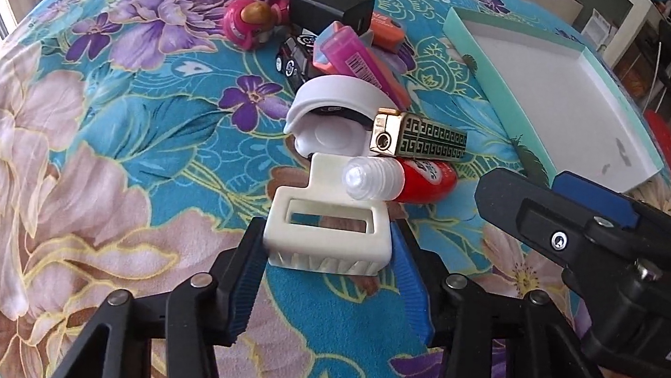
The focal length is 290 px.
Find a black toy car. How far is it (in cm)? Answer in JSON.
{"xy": [295, 52], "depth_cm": 18.6}
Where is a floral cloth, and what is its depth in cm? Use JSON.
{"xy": [120, 143], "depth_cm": 15.1}
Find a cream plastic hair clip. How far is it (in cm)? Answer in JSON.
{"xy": [300, 247], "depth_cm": 10.6}
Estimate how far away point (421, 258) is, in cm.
8.9
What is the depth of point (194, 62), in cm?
20.1
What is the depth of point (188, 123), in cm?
16.7
